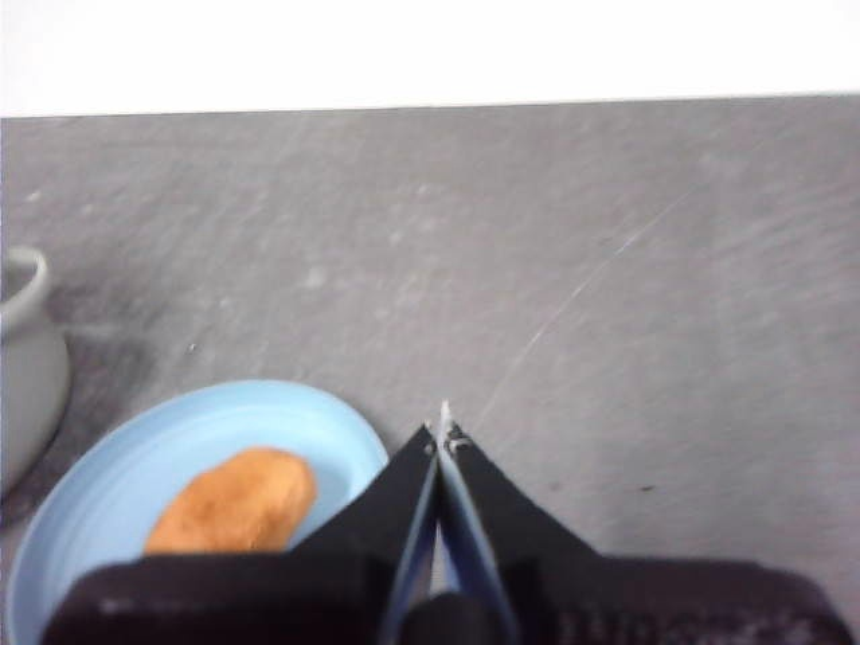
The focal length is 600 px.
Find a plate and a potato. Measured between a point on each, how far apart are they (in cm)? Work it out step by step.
Plate: pixel (163, 445), depth ≈ 38.5 cm
Potato: pixel (235, 501), depth ≈ 30.2 cm
Offset in the image plane ≈ 7.4 cm
Depth offset = 38.5 − 30.2 = 8.3 cm
Distance = √(offset in the image plane² + depth offset²) = √(7.4² + 8.3²) = 11.1 cm
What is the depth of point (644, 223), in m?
0.54
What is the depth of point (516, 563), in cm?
7.0
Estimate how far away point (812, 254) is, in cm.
49.1
